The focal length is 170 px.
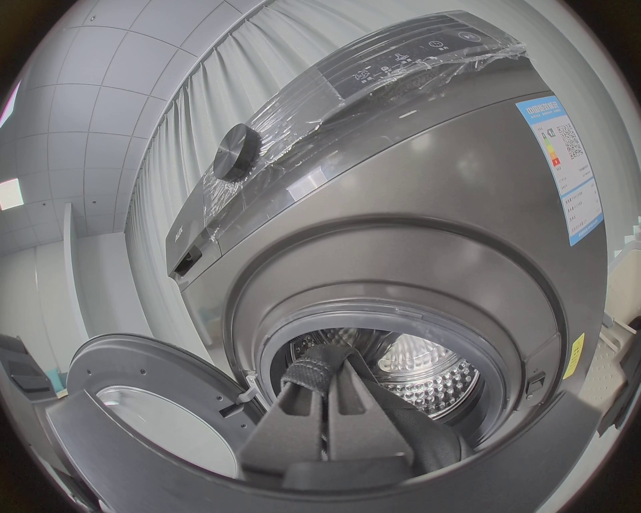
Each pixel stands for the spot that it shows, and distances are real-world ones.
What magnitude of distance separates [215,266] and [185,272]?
0.391 feet

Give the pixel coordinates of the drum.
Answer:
(428,381)

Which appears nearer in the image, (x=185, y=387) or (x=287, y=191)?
(x=287, y=191)

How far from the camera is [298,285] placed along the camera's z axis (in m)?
0.169

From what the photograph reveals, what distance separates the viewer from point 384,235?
123 mm

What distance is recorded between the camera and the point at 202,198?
0.196 meters

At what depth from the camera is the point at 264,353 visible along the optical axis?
0.205 metres

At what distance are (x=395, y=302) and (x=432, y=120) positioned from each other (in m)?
0.136

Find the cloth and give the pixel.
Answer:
[312, 368]

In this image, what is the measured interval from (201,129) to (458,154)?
5.066 feet

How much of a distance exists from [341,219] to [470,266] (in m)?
0.102

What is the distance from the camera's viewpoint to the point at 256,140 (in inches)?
5.49

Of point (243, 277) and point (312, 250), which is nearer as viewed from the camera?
point (312, 250)

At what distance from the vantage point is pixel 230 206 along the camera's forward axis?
16.6 cm

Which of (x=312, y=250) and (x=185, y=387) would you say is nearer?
(x=312, y=250)

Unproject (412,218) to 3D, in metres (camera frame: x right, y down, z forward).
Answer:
(0.062, -0.025, 0.108)

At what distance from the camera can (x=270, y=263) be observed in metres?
0.176

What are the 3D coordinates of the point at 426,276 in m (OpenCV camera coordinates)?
(0.078, 0.015, 0.117)

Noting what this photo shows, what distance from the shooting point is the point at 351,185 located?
11.8cm
